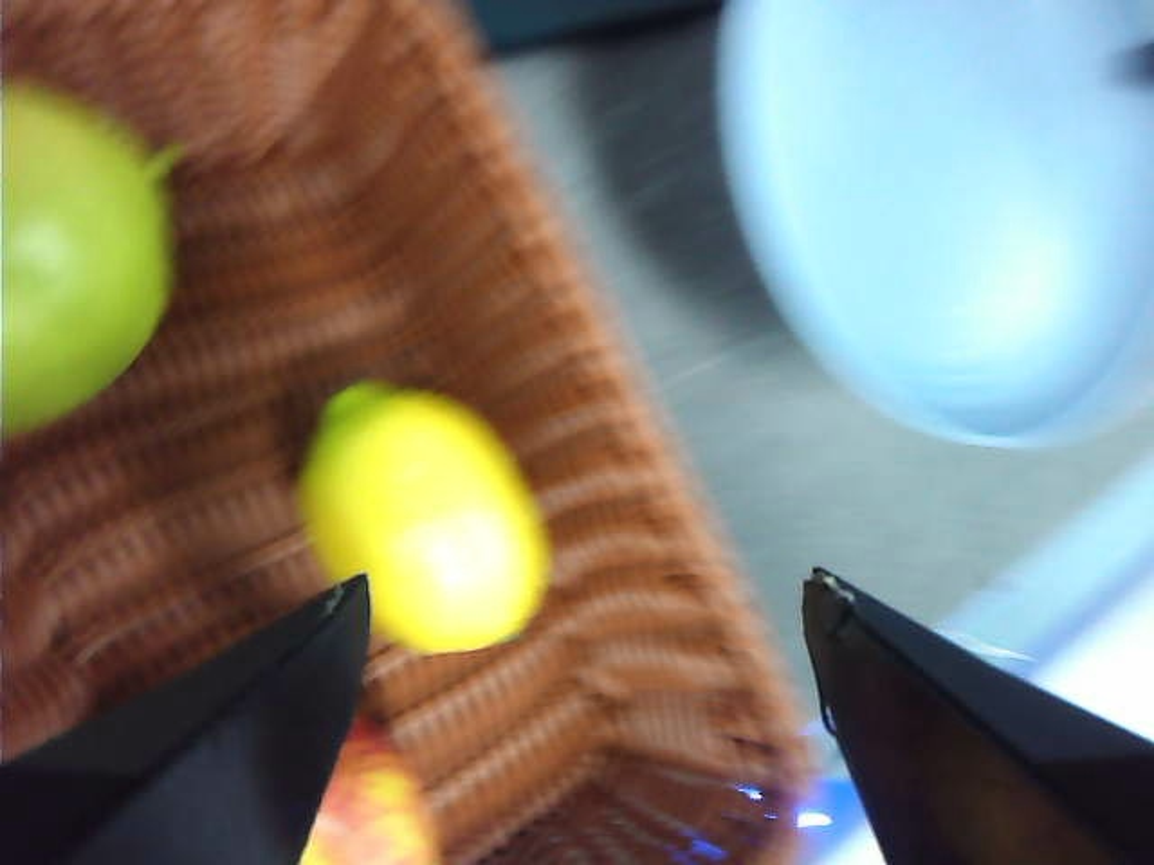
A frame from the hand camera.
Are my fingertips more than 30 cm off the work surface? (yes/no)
No
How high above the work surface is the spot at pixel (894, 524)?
It's 0.0 cm up.
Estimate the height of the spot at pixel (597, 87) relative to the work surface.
It's 0.0 cm up.
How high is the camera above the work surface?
It's 27.8 cm up.
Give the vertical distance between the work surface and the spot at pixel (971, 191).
Its height is 4.5 cm.
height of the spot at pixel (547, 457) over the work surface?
It's 4.3 cm up.
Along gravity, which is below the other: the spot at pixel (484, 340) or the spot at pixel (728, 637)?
It's the spot at pixel (484, 340).
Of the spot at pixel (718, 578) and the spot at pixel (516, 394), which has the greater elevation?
The spot at pixel (718, 578) is higher.
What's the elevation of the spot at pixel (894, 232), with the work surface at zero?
It's 3.4 cm up.
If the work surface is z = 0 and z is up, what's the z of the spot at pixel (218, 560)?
Its height is 2.3 cm.
